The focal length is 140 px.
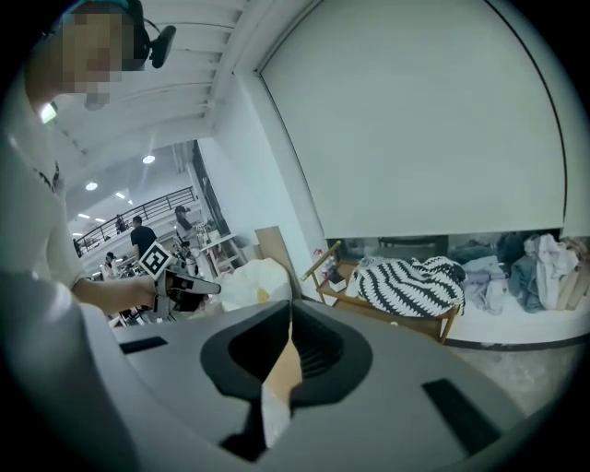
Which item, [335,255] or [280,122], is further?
[280,122]

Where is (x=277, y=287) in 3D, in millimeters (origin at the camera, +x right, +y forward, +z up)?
(-154, 1519, -579)

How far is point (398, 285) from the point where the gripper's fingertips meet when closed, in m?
0.60

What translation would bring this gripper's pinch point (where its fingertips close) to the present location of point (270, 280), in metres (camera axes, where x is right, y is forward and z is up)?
(-0.246, 1.516, -0.485)

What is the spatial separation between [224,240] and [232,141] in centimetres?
134.2

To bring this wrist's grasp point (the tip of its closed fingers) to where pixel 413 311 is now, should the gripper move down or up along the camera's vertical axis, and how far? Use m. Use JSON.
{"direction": "down", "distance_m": 0.212}

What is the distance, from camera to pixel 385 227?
83.4 centimetres

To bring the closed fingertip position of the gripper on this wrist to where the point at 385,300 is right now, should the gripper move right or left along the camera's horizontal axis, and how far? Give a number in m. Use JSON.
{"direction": "right", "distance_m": 0.367}

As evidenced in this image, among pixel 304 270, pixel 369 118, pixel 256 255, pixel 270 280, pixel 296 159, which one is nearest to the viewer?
pixel 369 118

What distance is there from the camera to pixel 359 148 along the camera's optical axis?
0.74 m

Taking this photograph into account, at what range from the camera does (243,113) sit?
105.5 centimetres

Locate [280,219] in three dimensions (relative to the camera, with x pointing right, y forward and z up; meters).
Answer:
(-0.107, 1.354, 0.158)

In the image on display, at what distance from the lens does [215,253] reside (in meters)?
2.00

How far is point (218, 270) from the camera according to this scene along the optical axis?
77.60 inches

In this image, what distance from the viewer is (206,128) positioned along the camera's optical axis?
164.8 centimetres

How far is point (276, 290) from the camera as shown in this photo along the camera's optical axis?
1.51 metres

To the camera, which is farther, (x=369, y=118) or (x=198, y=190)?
(x=198, y=190)

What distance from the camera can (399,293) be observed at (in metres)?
0.42

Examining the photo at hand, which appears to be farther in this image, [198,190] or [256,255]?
[198,190]

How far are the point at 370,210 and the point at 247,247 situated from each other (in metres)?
1.86

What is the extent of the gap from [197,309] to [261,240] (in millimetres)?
1627

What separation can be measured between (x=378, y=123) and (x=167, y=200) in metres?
7.79

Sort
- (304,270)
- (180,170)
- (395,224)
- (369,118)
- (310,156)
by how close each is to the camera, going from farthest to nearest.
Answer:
(180,170), (304,270), (310,156), (395,224), (369,118)

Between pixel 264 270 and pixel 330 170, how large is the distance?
1.36 m

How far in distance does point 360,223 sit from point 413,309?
27.69 inches

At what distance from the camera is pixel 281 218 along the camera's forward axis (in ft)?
4.36

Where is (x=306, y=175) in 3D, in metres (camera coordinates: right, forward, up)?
(0.129, 1.149, 0.525)
